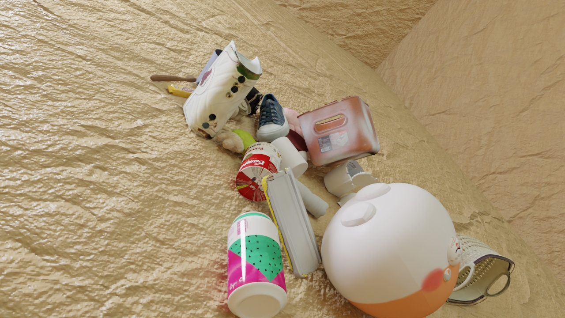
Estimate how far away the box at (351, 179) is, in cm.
111.2
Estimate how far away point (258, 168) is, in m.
0.84
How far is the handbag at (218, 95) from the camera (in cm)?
92.4
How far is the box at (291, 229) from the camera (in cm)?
81.0
